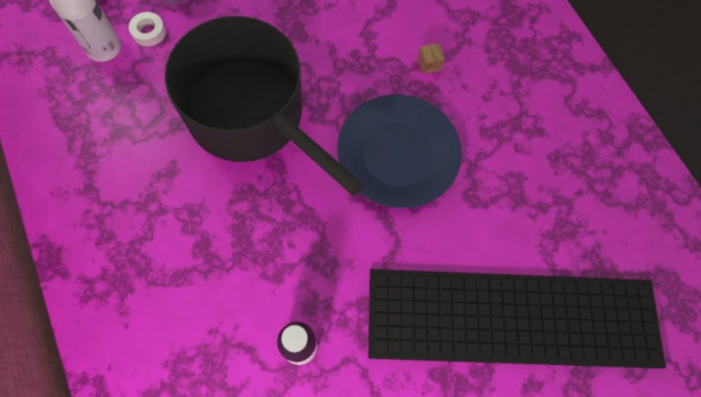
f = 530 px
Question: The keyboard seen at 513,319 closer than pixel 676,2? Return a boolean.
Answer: true

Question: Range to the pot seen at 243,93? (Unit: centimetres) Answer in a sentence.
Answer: From the look of it, the pot seen at 243,93 is 89.9 centimeters from the camera.

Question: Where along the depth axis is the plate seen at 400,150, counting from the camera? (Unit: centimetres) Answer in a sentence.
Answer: Measured from the camera, the plate seen at 400,150 is 87.5 centimeters away.

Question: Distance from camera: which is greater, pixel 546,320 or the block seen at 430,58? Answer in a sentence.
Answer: Between the block seen at 430,58 and pixel 546,320, the one that lies farther from the camera is the block seen at 430,58.

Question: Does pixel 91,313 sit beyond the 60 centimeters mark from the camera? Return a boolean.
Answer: true

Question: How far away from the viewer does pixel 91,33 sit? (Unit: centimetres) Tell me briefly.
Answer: The scene depth at pixel 91,33 is 84.4 centimeters.

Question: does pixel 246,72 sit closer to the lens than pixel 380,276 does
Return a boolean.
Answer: false

